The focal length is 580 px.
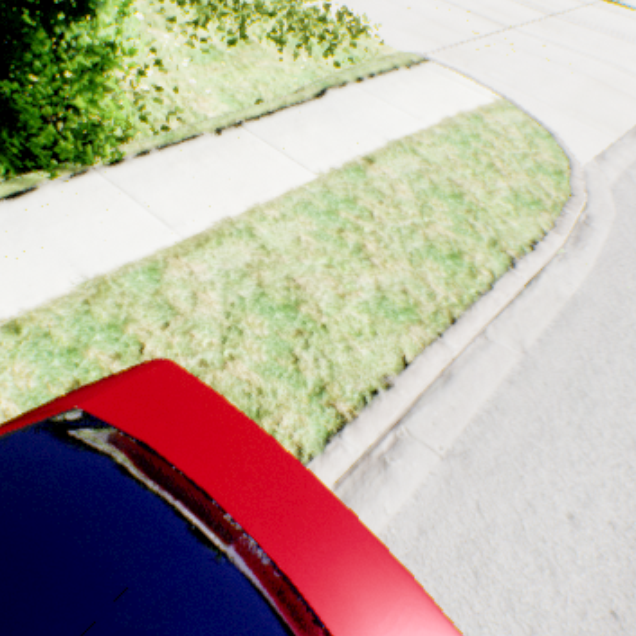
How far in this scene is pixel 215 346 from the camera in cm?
379

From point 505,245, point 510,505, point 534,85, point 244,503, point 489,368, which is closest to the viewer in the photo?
point 244,503

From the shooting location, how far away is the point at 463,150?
6840mm

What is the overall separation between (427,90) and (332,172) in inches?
120

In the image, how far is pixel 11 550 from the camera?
137 centimetres

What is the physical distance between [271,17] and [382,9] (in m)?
2.79

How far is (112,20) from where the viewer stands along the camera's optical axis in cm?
394

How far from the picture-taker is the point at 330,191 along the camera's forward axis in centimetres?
549

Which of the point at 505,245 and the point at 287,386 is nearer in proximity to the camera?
the point at 287,386

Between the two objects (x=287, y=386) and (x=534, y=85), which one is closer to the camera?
(x=287, y=386)

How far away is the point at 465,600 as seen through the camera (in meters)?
3.20

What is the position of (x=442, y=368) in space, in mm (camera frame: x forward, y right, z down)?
(4280, 872, 349)

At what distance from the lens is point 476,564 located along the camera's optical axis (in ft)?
11.0

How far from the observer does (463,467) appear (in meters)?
3.80

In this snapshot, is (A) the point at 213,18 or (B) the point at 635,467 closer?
(B) the point at 635,467

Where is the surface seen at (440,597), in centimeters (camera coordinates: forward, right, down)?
(318, 62, 145)

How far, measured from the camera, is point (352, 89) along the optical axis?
7.37 metres

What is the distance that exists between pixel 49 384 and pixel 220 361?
1043 millimetres

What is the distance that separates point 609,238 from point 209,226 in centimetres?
430

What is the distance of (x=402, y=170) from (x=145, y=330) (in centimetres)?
356

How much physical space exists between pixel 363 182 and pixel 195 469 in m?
4.31

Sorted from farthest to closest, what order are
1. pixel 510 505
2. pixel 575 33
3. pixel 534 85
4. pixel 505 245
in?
1. pixel 575 33
2. pixel 534 85
3. pixel 505 245
4. pixel 510 505

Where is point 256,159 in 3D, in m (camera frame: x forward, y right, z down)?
(5.59, -0.62, -1.58)
